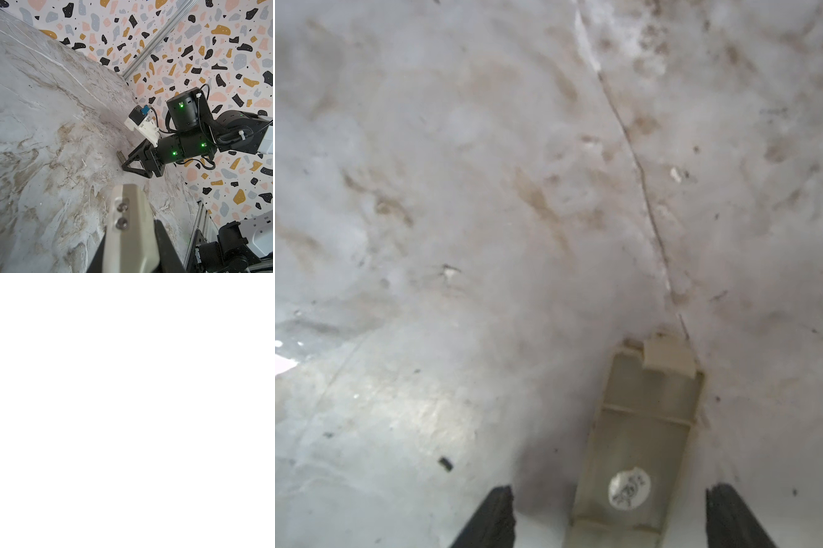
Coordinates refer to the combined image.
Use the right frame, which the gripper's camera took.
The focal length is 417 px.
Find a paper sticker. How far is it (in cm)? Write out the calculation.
Location: (630, 489)
Opposite edges: (608, 495), (651, 483)
Span in pixels = sqrt((651 - 608)**2 + (495 - 483)**2) = 45 px
True span ~ 1.1 cm
Depth = focal length * true span / span in pixels = 417 * 1.1 / 45 = 10.2 cm
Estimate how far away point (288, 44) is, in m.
0.081
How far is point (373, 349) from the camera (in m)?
0.092
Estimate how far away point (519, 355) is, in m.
0.095
